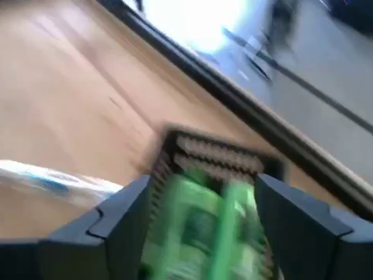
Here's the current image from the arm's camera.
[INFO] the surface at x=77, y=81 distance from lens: 12.8 inches
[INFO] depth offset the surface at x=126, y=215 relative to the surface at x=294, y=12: -59.2 inches
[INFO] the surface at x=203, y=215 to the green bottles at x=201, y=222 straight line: 0.2 inches
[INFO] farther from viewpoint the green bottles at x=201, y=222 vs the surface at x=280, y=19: the surface at x=280, y=19
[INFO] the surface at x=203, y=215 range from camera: 7.3 inches
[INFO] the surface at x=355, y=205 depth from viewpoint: 9.7 inches
